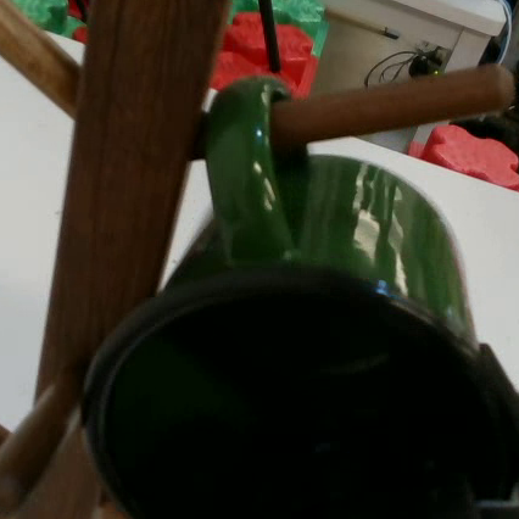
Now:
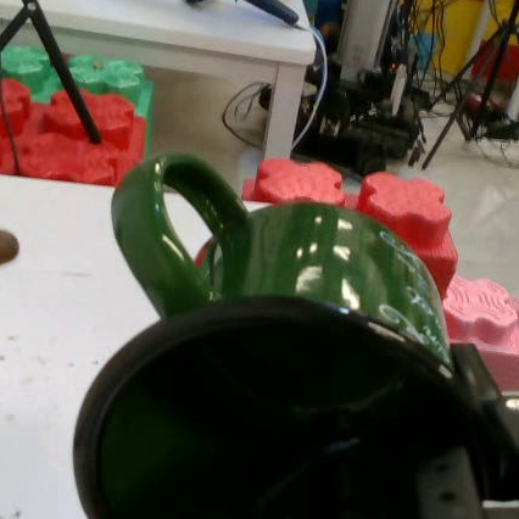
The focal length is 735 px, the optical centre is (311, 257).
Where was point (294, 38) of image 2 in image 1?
[484, 5]
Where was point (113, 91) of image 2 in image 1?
[294, 24]
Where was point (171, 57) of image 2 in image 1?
[354, 1]
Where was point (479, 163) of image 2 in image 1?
out of view
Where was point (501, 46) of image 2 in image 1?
out of view
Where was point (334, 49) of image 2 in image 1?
hidden
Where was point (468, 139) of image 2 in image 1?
out of view
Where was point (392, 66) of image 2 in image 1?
out of view
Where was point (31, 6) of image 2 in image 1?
out of view
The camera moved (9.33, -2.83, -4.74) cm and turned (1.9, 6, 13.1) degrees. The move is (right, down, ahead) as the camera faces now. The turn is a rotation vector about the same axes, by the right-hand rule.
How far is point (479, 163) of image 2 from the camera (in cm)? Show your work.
In image 1: out of view, so can't triangulate
Estimated depth ≈ 253.3 cm
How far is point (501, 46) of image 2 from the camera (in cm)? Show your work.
In image 1: out of view, so can't triangulate
Estimated depth ≈ 238.2 cm
